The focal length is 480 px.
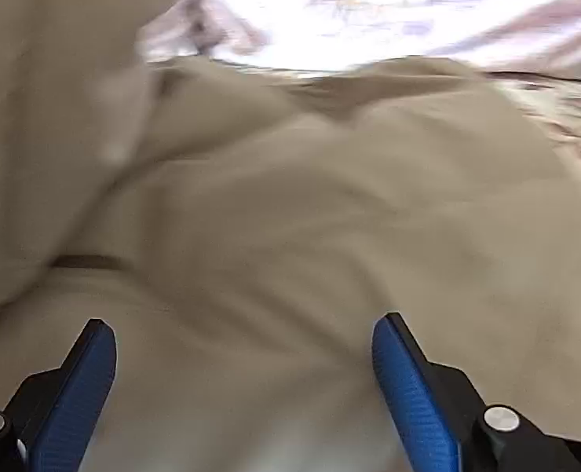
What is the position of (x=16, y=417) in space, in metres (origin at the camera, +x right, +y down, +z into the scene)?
(-0.048, 0.034, 0.072)

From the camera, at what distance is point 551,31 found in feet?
1.339

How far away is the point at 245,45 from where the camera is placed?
45.1 centimetres

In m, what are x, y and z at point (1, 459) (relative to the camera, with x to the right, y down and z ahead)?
(-0.046, 0.038, 0.063)

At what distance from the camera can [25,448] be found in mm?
66

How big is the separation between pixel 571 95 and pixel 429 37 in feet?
0.525

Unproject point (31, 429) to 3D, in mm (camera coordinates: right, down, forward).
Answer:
(-44, 34, 70)

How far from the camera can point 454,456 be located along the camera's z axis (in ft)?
0.238

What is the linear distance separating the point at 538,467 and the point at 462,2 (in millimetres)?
456

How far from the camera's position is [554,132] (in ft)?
1.153

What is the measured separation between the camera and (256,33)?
44.7 centimetres

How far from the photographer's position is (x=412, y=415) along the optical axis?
0.092m

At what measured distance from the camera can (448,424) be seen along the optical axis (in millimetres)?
78

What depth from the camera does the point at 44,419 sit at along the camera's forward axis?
0.238ft

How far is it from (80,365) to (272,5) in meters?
0.425
